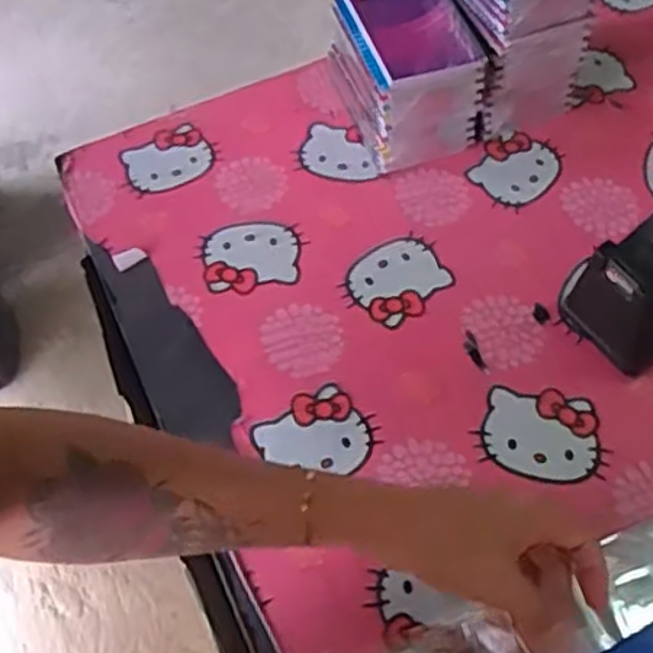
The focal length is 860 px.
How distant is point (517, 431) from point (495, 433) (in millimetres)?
16

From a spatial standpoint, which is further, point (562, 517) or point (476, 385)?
point (476, 385)

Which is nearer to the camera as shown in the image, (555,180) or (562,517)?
(562,517)

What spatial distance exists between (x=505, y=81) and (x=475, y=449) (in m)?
0.317

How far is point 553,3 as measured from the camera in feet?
2.178

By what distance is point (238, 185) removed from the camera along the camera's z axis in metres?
0.771

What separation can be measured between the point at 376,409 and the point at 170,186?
29.6 centimetres

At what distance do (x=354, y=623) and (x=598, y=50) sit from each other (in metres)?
0.592

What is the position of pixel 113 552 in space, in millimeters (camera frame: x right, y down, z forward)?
(-113, 120, 475)

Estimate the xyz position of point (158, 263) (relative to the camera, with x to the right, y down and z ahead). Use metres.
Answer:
(-0.140, -0.054, 0.730)

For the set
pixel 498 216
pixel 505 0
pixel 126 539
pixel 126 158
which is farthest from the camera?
pixel 126 158

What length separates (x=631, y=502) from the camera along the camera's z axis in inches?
22.88

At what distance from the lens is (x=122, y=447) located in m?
0.462

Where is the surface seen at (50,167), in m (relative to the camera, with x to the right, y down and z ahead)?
(-0.669, -0.388, 2.109)

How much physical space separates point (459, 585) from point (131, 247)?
1.355ft

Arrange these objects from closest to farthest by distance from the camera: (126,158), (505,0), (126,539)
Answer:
1. (126,539)
2. (505,0)
3. (126,158)

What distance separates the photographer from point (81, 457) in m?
0.448

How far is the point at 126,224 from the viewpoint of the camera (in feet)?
2.463

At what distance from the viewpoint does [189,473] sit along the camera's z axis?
0.469 metres

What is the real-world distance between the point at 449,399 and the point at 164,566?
3.222 feet

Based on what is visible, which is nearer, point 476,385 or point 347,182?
point 476,385

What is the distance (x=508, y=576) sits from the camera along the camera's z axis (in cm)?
47.1

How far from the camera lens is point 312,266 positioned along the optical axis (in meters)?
0.717
